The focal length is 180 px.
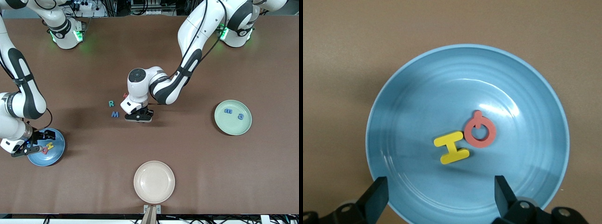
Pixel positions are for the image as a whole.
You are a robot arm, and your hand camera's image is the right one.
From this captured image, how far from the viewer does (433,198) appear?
202 millimetres

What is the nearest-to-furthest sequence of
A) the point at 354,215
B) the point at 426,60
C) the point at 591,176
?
the point at 354,215
the point at 426,60
the point at 591,176

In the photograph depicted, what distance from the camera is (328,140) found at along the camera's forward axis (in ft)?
0.678

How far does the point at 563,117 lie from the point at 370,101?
0.645 feet

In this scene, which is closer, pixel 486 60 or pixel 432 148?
pixel 486 60

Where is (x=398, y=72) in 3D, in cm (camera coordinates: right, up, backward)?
(-5.1, 3.8, -16.8)

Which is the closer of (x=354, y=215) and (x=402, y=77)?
(x=354, y=215)

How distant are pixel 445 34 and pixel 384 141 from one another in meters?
0.129

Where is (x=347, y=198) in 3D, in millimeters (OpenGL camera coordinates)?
(-127, -102, -214)

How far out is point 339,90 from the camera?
20.0 cm

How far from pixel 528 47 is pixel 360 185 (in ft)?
0.797

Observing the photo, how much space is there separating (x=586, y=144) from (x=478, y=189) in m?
0.127

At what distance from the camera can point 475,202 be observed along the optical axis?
0.202 meters

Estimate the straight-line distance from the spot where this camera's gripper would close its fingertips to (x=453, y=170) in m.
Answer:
0.038

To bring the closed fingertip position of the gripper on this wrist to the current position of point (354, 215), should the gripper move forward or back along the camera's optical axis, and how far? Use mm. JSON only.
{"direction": "back", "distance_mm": 68}

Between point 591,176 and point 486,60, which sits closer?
point 486,60

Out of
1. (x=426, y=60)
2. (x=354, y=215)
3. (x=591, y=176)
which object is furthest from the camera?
(x=591, y=176)

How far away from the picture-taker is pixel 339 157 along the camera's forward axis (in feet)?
0.684

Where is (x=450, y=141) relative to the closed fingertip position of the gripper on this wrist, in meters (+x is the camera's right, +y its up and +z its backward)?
(0.008, 0.030, -0.026)

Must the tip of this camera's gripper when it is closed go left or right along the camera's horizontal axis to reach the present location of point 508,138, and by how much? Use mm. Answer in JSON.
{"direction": "right", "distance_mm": 70}

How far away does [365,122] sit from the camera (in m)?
0.202

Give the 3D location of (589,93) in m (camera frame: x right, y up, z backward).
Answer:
(0.143, 0.021, -0.189)

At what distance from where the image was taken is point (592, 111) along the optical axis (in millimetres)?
190

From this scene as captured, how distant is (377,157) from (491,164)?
0.122m

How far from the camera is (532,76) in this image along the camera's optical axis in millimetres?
166

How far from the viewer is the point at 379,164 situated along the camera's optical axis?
18.8cm

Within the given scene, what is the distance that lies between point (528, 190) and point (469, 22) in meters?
0.186
